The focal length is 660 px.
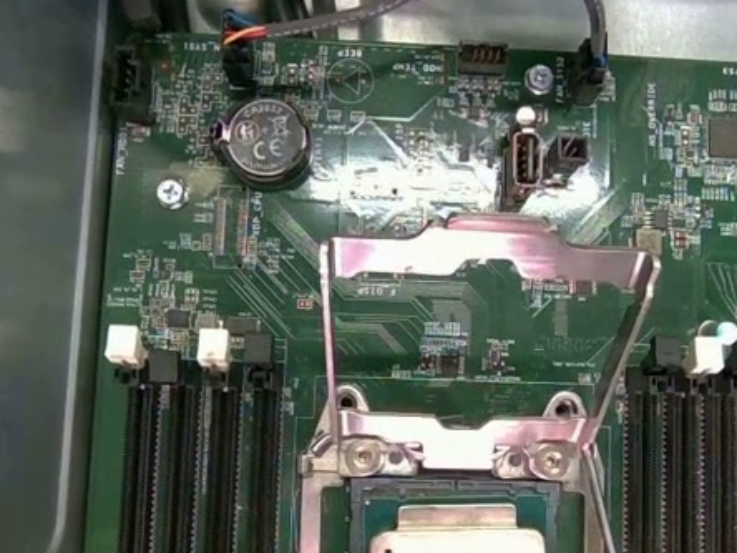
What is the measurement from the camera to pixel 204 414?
16.2 cm

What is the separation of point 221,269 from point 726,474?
138mm

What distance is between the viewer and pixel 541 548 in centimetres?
15.0

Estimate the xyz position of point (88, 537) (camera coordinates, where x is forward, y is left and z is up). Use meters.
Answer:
(0.160, 0.068, -0.063)

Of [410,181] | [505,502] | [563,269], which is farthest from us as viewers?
[410,181]

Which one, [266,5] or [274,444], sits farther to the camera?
[266,5]

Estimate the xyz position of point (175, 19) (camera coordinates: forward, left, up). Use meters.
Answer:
(0.198, 0.055, 0.073)

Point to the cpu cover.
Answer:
(387, 256)

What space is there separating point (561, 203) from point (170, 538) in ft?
0.426

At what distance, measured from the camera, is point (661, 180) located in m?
0.172

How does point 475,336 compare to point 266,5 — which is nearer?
point 475,336

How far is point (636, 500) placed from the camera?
155 mm

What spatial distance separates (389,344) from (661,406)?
7.1 cm

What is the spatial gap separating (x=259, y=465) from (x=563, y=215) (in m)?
0.101

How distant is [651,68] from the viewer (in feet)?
0.581

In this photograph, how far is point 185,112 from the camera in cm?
17.9

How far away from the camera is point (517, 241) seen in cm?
11.4

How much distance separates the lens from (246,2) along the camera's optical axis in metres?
0.200

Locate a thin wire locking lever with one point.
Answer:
(611,552)
